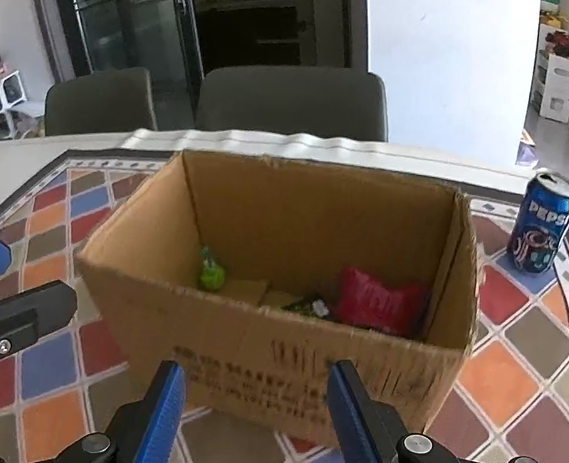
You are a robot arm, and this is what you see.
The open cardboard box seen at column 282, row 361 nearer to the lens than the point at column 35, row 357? Yes.
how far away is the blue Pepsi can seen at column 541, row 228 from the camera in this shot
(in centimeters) 34.6 cm.
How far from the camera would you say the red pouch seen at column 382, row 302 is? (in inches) 12.0 in.
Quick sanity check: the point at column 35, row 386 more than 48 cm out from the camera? No.
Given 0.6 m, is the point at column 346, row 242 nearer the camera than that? Yes.
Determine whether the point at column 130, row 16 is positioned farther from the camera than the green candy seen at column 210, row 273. Yes.
